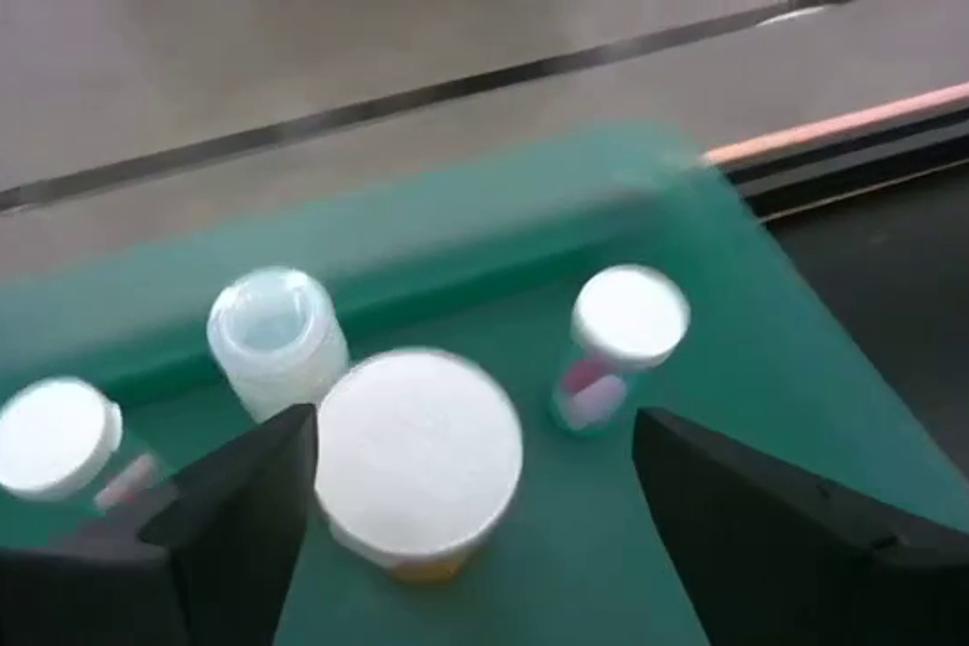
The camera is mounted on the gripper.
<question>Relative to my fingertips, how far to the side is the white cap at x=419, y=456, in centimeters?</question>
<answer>Left 1.2 cm</answer>
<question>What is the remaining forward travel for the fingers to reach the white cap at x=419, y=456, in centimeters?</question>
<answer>1.2 cm</answer>
